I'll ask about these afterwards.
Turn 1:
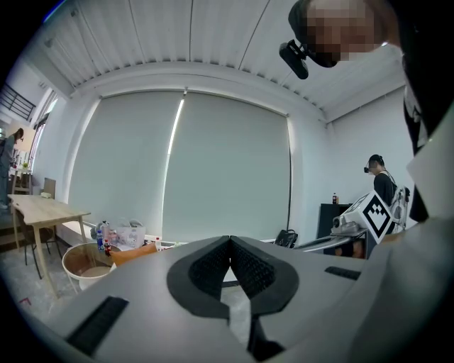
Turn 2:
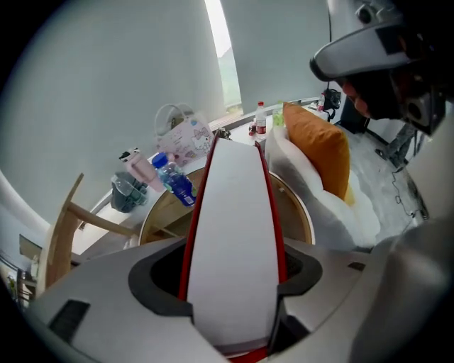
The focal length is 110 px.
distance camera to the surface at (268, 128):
2.4 ft
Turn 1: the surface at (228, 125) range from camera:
4.4 ft
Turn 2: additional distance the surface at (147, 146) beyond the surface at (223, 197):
1.5 ft
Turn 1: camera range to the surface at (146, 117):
3.7 ft
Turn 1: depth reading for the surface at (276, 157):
4.9 ft
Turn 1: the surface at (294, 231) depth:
4.4 ft
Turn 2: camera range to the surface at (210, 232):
0.2 ft
